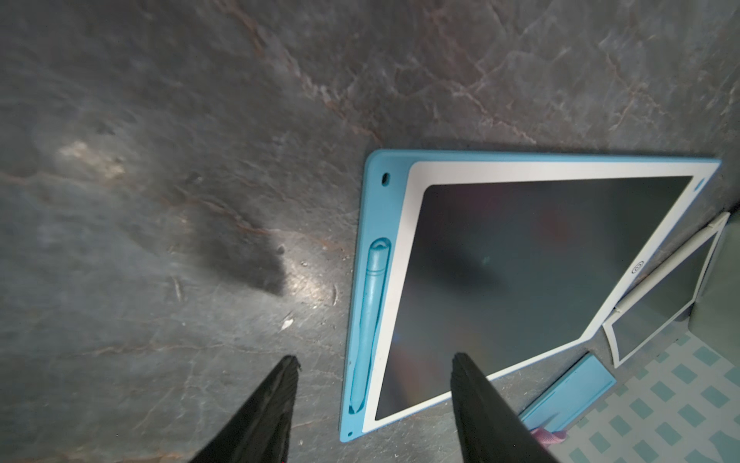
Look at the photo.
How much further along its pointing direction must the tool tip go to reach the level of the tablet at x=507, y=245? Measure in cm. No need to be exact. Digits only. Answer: 6
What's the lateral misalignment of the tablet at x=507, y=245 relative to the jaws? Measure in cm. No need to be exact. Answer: right by 7
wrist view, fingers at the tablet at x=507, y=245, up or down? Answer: up
